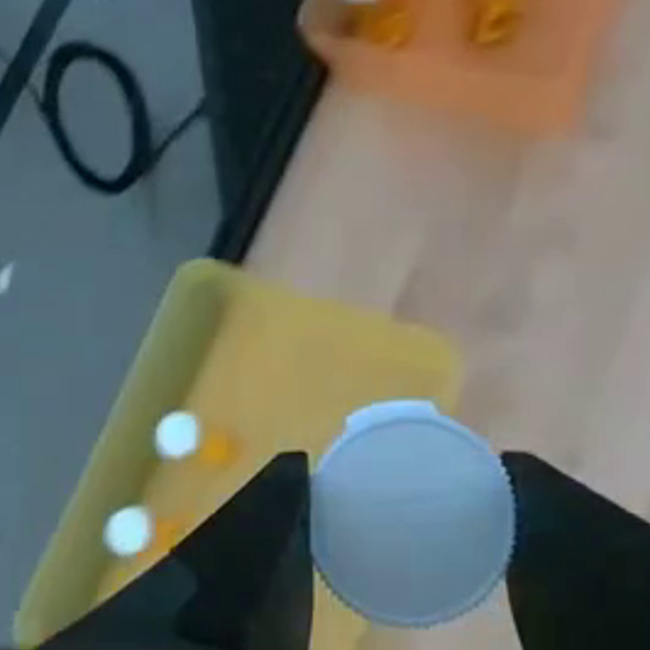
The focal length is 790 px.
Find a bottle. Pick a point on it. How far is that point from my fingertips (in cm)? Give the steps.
Where the fingertips would meet: at (411, 492), depth ≈ 11.0 cm
Bottle: at (406, 514), depth ≈ 9.6 cm
Forward = object depth - fingertip depth = 9.6 - 11.0 = -1.4 cm
Right of the fingertips ≈ -0.2 cm
Down from the fingertips ≈ 0.0 cm
Straight-line distance = sqrt(forward^2 + right^2 + down^2) = sqrt((-1.4)^2 + (-0.2)^2 + 0.0^2) = 1.4 cm
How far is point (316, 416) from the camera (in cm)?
50.6
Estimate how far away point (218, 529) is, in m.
0.081
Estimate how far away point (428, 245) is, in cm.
52.0
